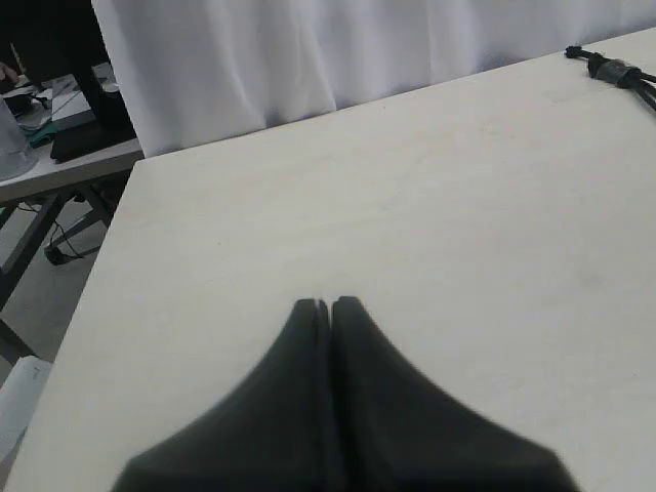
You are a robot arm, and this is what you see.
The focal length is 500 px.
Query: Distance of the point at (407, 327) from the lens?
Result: 34.4 centimetres from the camera.
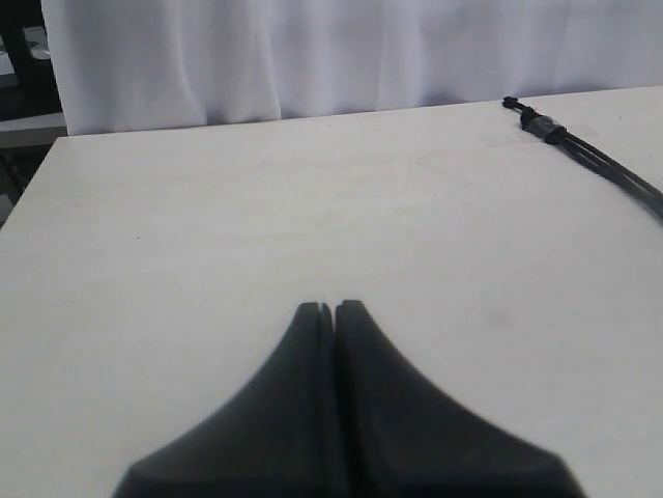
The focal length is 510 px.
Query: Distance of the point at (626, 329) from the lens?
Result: 35.6 centimetres from the camera.
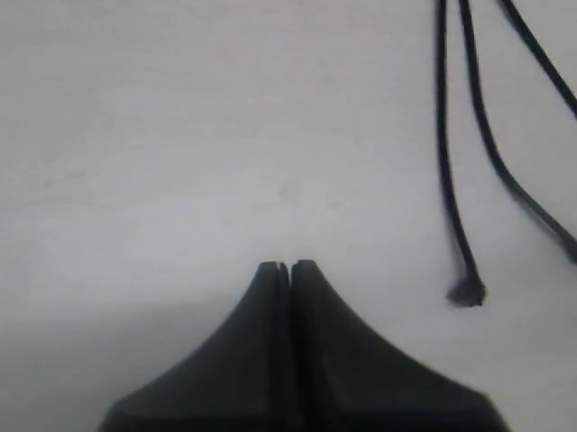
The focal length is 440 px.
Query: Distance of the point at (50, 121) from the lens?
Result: 28.3 centimetres from the camera.
